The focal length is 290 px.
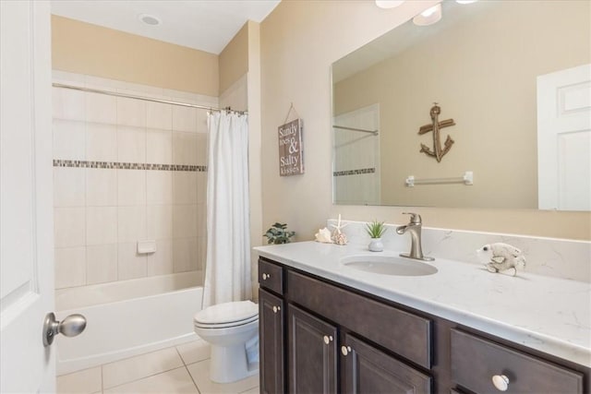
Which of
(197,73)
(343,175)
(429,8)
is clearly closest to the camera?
(429,8)

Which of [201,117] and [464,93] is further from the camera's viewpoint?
[201,117]

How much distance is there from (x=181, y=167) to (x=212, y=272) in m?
1.27

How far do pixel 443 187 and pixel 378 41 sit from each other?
85 centimetres

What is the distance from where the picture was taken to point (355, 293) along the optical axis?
961mm

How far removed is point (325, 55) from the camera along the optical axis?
6.20 feet

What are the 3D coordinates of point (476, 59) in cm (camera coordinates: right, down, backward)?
(73, -55, -118)

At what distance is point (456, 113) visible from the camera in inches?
49.2

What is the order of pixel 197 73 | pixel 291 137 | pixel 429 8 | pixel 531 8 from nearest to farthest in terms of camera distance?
pixel 531 8 → pixel 429 8 → pixel 291 137 → pixel 197 73

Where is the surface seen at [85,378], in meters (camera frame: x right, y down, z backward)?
(-1.37, 1.19, -1.92)

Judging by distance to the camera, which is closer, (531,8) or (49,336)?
(49,336)

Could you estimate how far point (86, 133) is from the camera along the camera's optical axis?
270 cm

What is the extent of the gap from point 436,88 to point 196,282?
283 centimetres

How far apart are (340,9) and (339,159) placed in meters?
0.89

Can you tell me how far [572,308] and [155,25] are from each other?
3.39 m

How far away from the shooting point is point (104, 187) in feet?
9.12

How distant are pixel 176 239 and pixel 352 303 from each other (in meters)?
2.58

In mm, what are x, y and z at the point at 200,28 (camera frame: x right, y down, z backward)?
(-898, -1603, -2783)

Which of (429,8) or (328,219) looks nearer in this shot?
(429,8)

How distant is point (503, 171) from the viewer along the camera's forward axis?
3.62 feet

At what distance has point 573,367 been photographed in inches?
20.8

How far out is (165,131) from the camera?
121 inches

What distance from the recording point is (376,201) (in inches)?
62.9
